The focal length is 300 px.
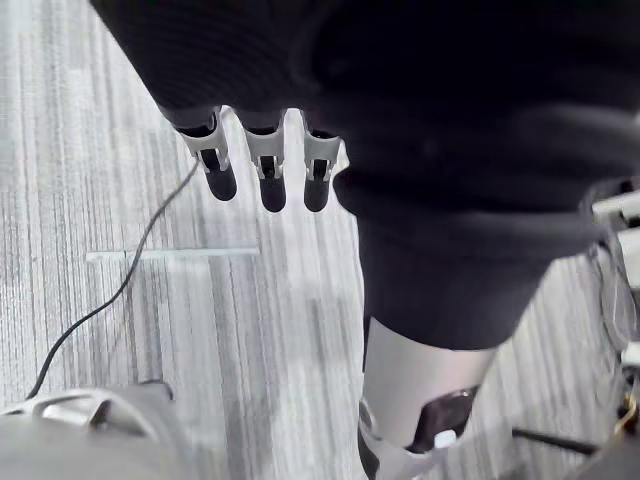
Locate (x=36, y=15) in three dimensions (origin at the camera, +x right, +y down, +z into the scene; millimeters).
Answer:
(-529, -424, 523)

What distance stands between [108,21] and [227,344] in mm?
606

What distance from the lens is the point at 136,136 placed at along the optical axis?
0.58 meters

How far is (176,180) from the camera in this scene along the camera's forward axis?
0.60 metres

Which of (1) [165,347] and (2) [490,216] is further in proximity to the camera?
(1) [165,347]

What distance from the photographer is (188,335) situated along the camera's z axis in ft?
1.86

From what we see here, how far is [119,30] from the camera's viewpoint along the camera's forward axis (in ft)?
0.20

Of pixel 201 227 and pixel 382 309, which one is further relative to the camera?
pixel 201 227

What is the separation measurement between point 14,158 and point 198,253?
321 millimetres

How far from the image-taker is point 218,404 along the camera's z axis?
572mm

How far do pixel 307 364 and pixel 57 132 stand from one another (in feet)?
2.11

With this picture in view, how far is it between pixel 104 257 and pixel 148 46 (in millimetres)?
585

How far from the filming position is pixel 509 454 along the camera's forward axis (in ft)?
3.08

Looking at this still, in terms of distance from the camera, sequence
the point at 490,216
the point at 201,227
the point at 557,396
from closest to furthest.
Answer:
the point at 490,216, the point at 201,227, the point at 557,396

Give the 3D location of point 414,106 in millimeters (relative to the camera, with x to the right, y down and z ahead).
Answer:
(14, -24, 50)

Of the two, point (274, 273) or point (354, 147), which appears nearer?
point (354, 147)

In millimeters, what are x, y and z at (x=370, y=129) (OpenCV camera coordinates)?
(8, -23, 57)

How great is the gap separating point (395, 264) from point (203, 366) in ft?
1.99

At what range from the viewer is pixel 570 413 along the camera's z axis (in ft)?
3.72

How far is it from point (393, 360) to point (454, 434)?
47 mm

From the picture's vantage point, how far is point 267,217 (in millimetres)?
682

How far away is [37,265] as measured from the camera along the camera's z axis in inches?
18.80

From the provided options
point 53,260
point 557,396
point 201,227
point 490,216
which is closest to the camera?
point 490,216
